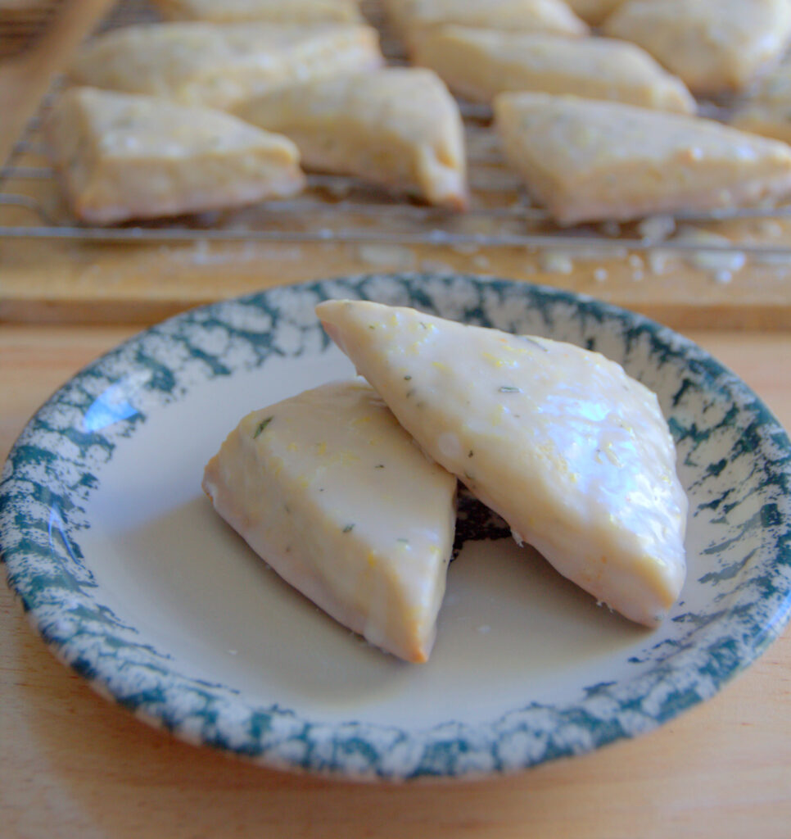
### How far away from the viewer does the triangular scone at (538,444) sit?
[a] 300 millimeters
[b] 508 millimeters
a

